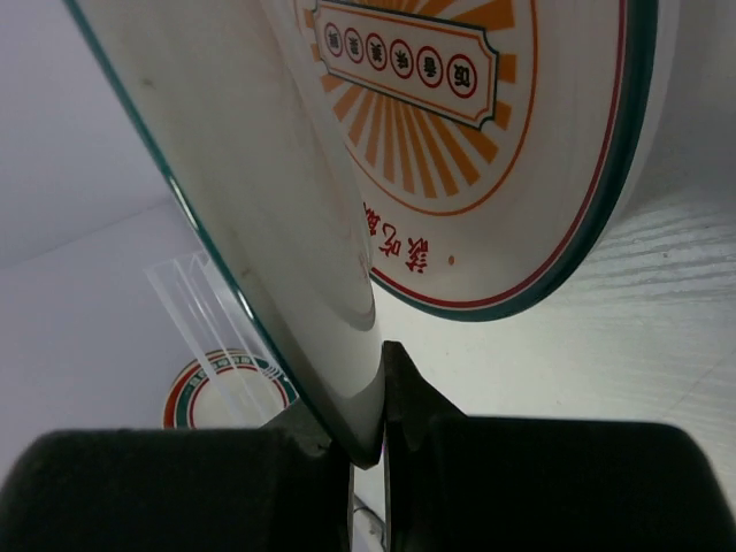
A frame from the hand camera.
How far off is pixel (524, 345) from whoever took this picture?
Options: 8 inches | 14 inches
8 inches
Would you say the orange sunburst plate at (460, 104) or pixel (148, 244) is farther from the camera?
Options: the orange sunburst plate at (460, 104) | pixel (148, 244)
pixel (148, 244)
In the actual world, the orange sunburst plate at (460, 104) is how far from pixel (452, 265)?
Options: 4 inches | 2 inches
2 inches
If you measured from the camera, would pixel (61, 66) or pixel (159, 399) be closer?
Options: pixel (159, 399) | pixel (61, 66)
pixel (61, 66)
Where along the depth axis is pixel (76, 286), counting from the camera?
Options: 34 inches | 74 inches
34 inches
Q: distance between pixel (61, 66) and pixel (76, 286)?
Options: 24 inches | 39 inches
24 inches
